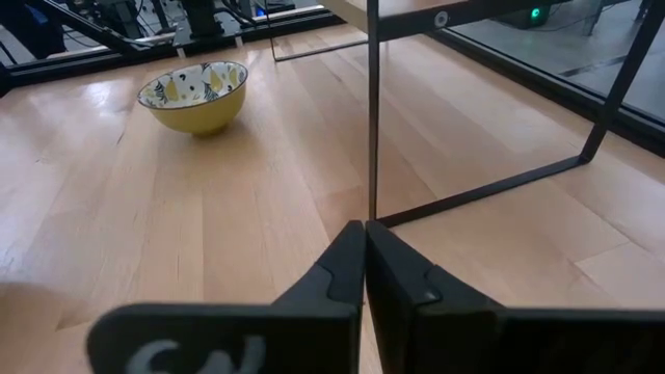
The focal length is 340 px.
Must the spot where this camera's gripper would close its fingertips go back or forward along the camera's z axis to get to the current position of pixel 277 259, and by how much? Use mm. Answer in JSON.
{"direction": "forward", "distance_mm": 131}

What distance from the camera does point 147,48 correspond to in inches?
24.63

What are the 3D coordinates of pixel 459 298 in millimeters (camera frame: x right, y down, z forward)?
(23, 20, 60)

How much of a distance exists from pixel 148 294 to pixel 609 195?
1.132 ft

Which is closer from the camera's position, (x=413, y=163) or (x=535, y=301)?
(x=535, y=301)

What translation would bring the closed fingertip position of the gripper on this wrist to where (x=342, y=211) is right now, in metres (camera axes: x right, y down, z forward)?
(-0.004, 0.000, 0.161)

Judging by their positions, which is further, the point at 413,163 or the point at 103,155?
the point at 103,155

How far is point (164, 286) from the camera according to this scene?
0.761ft

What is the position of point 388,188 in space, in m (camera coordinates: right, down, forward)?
(0.046, 0.000, 0.285)

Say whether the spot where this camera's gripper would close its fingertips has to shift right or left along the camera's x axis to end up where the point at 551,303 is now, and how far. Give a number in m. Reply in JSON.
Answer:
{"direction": "right", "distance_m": 0.117}

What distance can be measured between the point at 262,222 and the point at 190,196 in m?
0.083

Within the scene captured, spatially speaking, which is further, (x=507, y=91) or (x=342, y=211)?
(x=507, y=91)

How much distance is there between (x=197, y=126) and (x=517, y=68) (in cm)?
38.6

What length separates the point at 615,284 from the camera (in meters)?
0.199

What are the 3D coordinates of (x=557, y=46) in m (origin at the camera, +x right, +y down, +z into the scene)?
(1.306, -0.828, 1.941)

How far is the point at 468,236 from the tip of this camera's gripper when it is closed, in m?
0.155

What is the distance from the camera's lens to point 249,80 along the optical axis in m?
0.502

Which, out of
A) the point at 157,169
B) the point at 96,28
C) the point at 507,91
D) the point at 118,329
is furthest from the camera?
the point at 96,28

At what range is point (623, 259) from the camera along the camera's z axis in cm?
21.1

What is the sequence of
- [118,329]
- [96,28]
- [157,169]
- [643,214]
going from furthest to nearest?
[96,28] → [157,169] → [643,214] → [118,329]

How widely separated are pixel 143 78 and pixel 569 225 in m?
0.622

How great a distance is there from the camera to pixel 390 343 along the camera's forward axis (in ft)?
0.245

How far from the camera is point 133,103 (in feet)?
1.587

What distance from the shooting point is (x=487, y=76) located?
1.409 feet

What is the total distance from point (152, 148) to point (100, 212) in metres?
0.103

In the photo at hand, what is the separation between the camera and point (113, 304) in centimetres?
22.4

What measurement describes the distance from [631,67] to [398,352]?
11.19 inches
